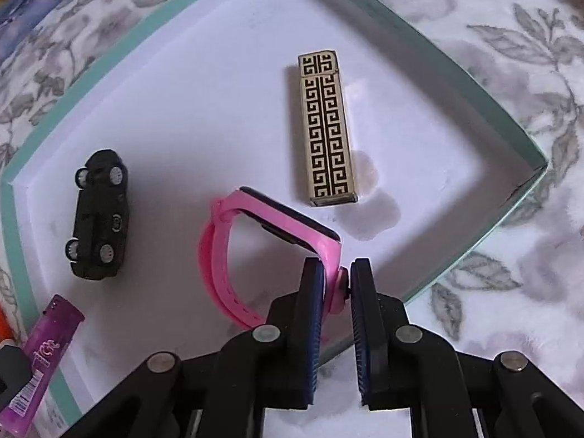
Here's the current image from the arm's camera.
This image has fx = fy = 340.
Input: A puck slides from the black toy car horizontally toward the right border of the image. Will it go over the image's central vertical line?
Output: Yes.
Input: From the camera, which is not to the left of the other, the pink smartwatch or the black toy car?
Output: The pink smartwatch.
